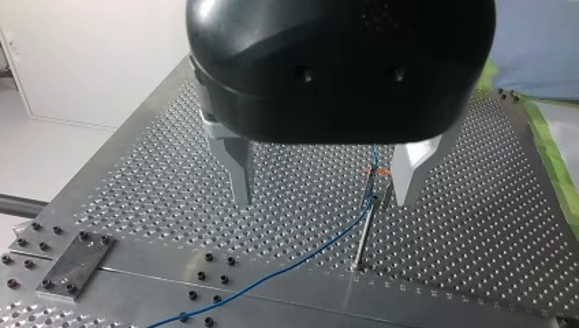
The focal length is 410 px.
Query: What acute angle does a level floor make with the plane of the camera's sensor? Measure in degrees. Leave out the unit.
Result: 53
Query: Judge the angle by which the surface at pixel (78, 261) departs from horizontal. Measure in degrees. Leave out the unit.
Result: 1
